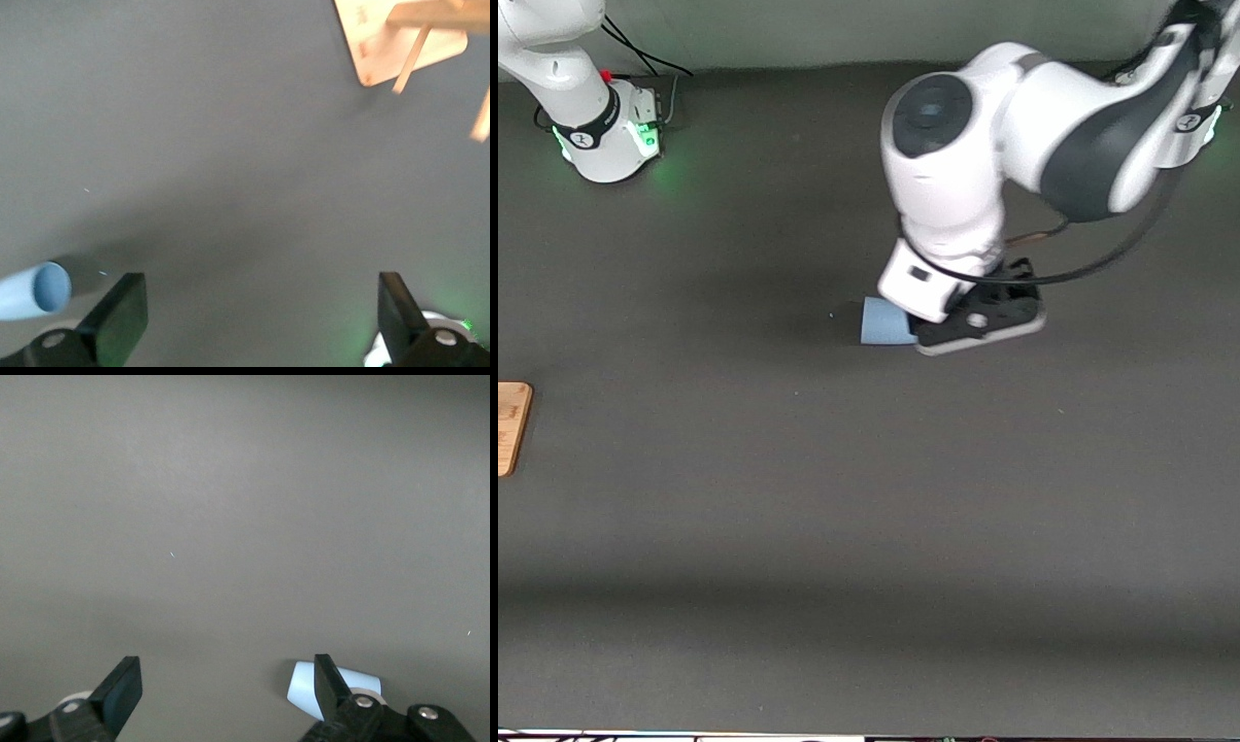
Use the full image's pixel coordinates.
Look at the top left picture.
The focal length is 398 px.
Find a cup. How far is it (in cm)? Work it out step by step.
Position in the image: (27, 291)
Edge pixels: (18, 272), (32, 317)
Size in pixels = sqrt((32 - 18)^2 + (317 - 272)^2) = 47 px
Physical size: about 7.2 cm
Distance from the camera = focal length * physical size / size in pixels = 398 * 7.2 / 47 = 61.0 cm
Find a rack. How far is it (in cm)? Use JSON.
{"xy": [431, 11], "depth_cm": 40.2}
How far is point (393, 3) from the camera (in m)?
0.543
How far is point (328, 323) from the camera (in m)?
0.710
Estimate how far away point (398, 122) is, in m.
0.604
